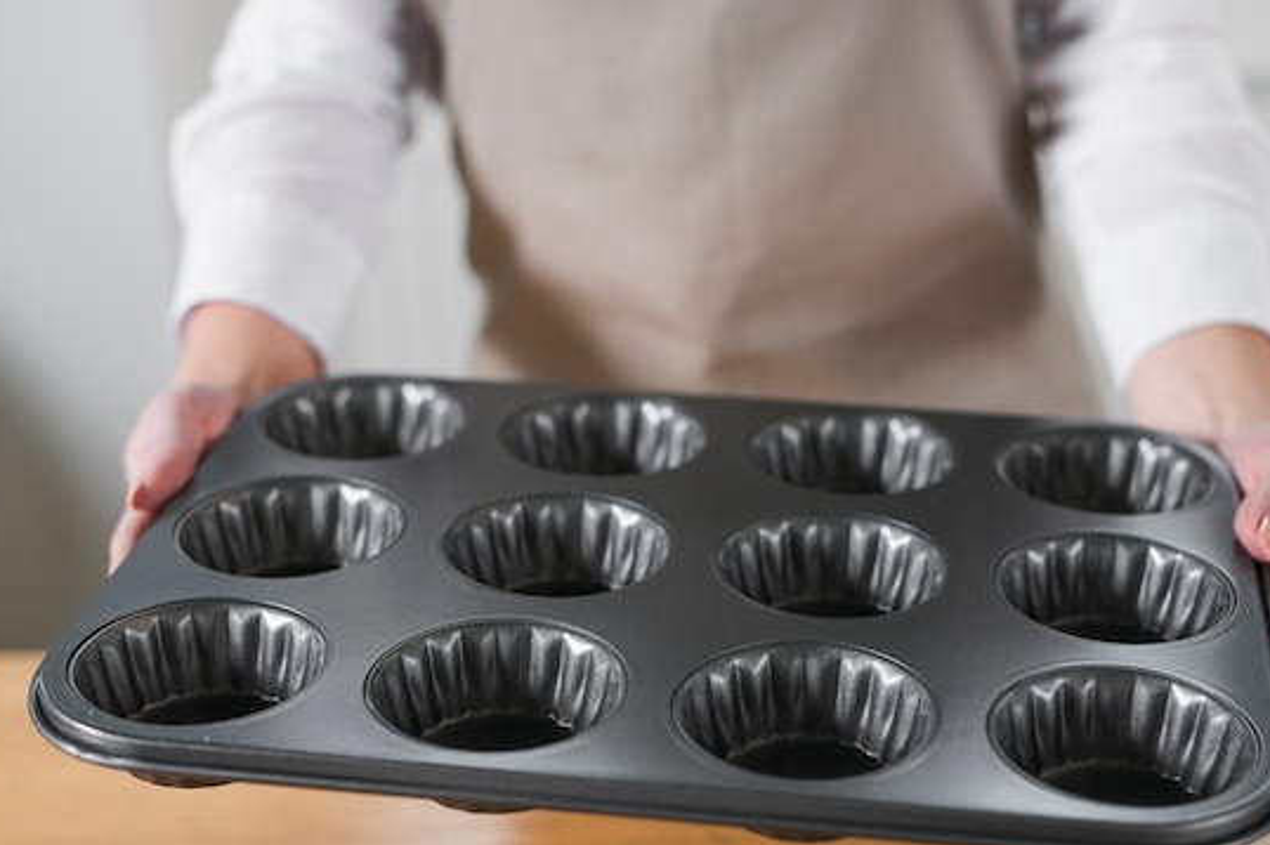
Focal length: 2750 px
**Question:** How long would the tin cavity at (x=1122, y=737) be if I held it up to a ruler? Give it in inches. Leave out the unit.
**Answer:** 2.9

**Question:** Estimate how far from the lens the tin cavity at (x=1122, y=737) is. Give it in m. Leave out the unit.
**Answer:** 0.754

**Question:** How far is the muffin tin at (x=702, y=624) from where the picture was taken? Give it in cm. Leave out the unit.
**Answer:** 76.3

